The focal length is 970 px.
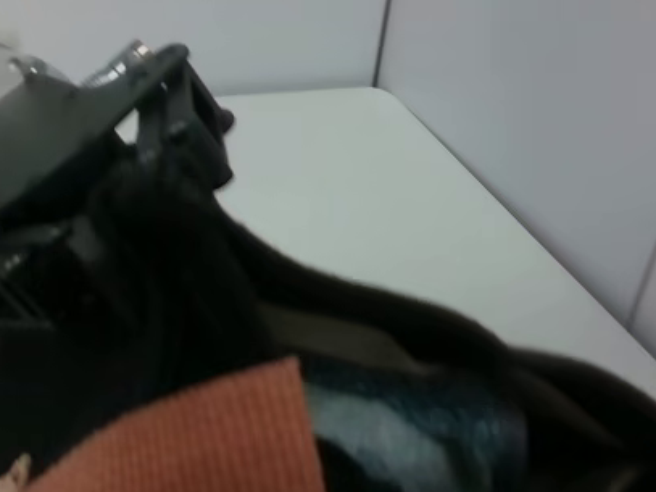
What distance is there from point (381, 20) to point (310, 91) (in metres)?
0.096

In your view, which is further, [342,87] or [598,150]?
[342,87]

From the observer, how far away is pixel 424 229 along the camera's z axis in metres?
0.757

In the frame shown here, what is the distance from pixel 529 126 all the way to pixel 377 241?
14.5 cm

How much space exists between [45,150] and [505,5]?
1.887ft

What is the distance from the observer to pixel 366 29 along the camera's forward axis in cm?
93.7

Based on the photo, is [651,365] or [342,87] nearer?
[651,365]

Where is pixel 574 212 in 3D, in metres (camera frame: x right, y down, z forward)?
(0.178, -0.025, 0.708)

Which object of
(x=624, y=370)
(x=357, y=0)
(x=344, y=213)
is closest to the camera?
(x=624, y=370)

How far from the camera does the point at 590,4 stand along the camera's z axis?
2.166ft

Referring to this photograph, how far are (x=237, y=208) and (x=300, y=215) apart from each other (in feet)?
0.161

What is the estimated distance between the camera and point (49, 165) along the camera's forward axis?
23.2 cm

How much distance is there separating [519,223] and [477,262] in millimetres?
71

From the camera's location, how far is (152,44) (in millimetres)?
861

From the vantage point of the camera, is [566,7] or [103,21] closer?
[566,7]

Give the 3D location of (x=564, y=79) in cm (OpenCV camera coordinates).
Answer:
(16.9, -11.9, 69.6)

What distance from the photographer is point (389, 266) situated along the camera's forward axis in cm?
71.0

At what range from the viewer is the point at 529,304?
27.07 inches

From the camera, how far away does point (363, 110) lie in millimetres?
923

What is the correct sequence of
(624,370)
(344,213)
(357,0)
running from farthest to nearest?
(357,0) > (344,213) > (624,370)

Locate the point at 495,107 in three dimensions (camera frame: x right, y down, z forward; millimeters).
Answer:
(134, -111, 782)

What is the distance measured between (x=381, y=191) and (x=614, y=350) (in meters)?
0.237

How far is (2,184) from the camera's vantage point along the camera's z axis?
236mm
